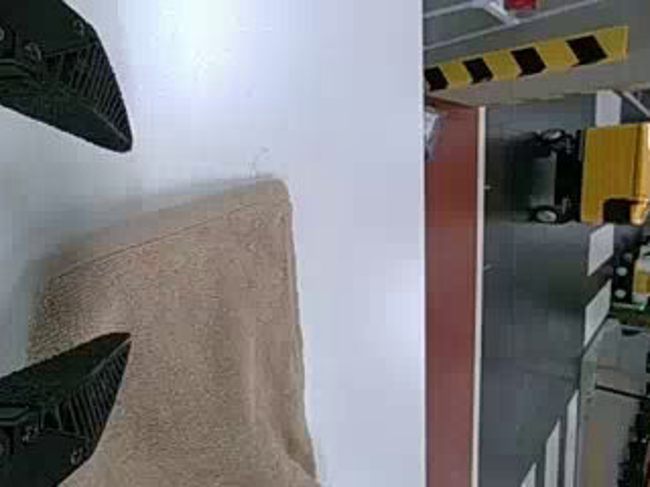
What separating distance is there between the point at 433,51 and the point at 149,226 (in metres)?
1.929

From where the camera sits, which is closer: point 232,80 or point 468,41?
point 232,80

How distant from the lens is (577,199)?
139.04 inches

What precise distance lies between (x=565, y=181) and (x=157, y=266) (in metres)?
3.922

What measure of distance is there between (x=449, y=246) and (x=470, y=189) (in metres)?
0.422

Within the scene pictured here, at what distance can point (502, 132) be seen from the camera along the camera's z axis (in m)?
3.062

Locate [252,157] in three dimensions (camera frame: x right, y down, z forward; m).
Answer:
(-0.049, -0.058, 0.294)

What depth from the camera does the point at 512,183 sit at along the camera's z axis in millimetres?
3317

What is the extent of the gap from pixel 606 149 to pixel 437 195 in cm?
181.7

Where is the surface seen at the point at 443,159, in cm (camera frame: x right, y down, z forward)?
(62.6, -44.8, 237.3)

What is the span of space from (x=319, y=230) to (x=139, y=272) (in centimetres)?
15.8

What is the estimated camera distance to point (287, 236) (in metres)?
0.307

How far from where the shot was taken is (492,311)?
10.313 feet

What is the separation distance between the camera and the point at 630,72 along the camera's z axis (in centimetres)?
182.8

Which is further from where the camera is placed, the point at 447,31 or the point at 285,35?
the point at 447,31

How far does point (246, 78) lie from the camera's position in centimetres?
28.5

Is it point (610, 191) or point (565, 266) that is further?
point (565, 266)

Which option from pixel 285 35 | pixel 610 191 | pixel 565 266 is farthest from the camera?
pixel 565 266

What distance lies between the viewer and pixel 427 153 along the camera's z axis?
1931mm

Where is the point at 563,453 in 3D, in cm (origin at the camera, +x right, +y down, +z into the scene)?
(278.6, 246.3, 530.5)

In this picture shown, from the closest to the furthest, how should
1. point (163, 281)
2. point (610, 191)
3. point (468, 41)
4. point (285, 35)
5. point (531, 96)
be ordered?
point (163, 281) → point (285, 35) → point (468, 41) → point (531, 96) → point (610, 191)

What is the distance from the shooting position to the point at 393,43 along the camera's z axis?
412 millimetres

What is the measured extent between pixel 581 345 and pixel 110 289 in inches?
262.54
